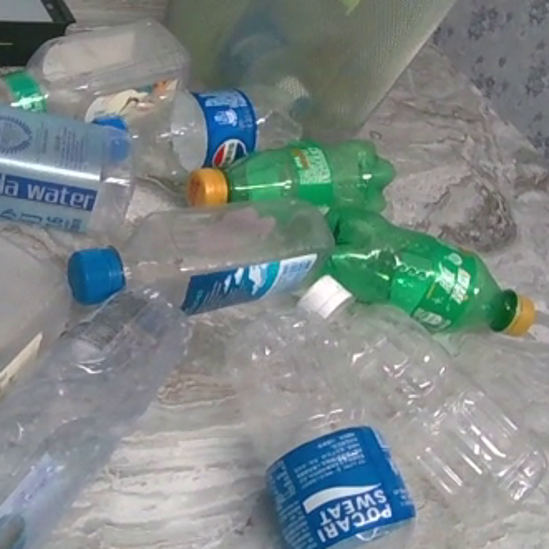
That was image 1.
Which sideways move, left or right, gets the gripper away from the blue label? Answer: Left.
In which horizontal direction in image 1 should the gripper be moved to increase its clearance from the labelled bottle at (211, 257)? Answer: Right.
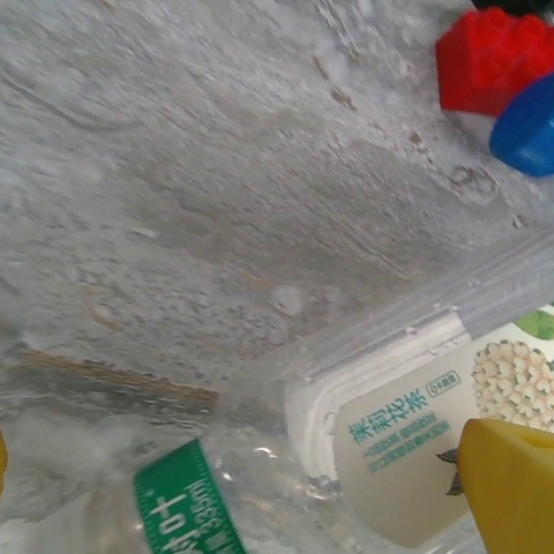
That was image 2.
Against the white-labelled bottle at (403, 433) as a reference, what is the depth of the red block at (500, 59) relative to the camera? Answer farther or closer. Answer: Farther.
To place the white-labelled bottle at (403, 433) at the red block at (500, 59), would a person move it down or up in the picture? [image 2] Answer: Up.
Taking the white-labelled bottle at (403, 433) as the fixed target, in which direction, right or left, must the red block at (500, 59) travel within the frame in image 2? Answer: Left.
